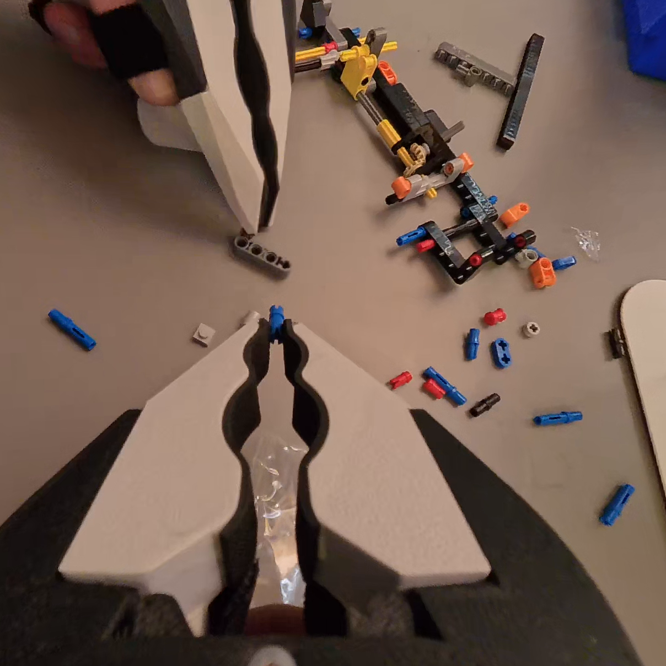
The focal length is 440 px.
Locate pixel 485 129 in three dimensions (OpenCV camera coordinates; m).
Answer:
(0.091, -0.124, 0.303)

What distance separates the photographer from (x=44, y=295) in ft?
0.624

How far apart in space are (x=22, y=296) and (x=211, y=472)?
169mm

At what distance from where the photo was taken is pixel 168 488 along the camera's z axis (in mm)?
71

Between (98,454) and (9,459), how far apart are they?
12.7cm

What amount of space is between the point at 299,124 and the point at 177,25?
110mm

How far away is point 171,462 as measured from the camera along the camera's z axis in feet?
0.250

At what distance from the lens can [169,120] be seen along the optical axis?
0.203m

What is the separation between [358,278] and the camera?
23.9 centimetres

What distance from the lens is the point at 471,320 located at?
24.8 centimetres

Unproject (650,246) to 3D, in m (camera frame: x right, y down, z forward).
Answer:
(0.188, -0.049, 0.302)

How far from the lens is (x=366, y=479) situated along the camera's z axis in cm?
7.8

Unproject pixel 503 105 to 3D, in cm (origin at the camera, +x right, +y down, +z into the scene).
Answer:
(10.5, -14.3, 31.5)

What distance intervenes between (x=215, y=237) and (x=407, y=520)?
187 millimetres

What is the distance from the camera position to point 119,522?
0.211ft

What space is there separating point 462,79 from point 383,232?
13.5 cm

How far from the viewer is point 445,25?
0.329 m
